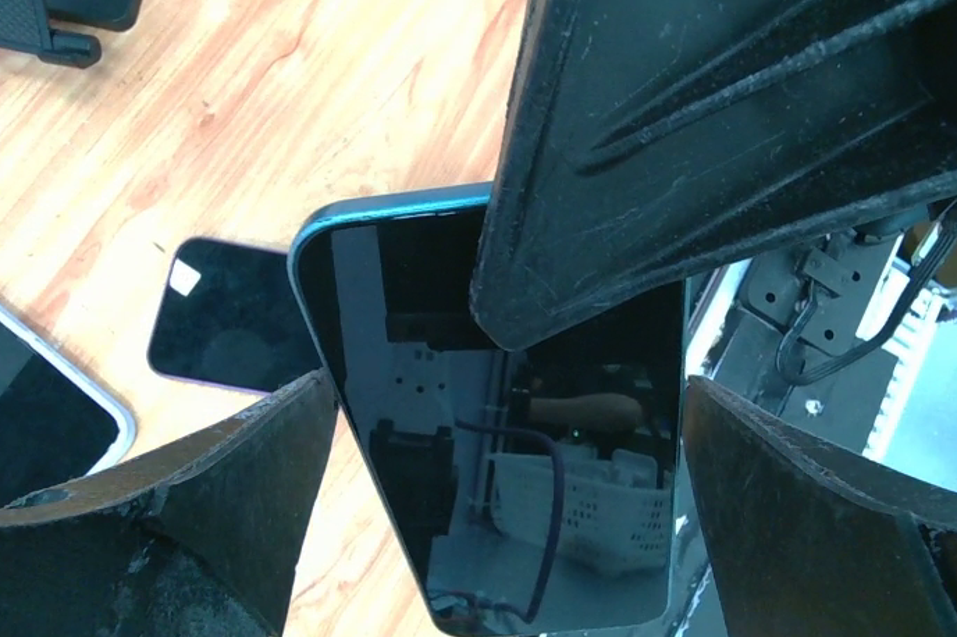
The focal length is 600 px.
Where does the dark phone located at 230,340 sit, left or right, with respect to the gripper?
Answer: left
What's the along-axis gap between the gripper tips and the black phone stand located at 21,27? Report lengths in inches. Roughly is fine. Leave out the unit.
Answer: 8
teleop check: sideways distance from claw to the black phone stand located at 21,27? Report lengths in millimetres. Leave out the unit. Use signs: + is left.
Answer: 226
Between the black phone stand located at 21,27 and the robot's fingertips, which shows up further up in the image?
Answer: the black phone stand located at 21,27
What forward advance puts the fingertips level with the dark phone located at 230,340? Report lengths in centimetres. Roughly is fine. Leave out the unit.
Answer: 9
